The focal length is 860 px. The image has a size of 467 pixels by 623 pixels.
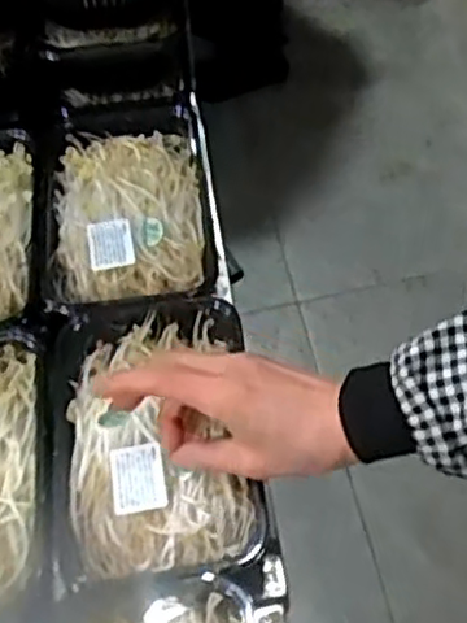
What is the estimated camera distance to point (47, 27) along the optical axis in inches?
26.59

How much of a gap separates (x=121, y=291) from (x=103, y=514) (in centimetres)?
15.9

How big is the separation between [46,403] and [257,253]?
3.745 ft

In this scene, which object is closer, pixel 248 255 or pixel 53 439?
pixel 53 439

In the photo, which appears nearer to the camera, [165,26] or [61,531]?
[61,531]

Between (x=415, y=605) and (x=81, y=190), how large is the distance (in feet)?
3.169

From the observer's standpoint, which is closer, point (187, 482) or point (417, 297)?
point (187, 482)

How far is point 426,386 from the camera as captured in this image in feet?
1.493

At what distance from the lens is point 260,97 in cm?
210.2

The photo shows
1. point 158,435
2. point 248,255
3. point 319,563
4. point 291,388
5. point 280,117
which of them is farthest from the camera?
point 280,117

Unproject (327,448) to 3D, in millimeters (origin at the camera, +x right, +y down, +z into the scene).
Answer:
(53, 76, 484)

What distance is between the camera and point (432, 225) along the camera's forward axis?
1.673 m

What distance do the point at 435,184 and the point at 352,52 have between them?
2.033 ft

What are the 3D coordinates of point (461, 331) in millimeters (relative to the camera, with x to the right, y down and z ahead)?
(123, 11, 457)

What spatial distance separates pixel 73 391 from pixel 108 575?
0.401 feet

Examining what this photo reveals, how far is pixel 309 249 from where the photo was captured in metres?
1.695

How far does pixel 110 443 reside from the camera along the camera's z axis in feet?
1.793

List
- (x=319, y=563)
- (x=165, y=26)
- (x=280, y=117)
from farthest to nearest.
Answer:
(x=280, y=117) > (x=319, y=563) > (x=165, y=26)

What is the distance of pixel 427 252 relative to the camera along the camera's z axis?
1.661m

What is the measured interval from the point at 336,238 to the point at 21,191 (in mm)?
1093

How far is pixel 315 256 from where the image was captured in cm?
168.9

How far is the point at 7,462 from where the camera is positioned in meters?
0.550

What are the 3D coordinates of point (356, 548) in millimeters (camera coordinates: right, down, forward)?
(196, 373, 1384)
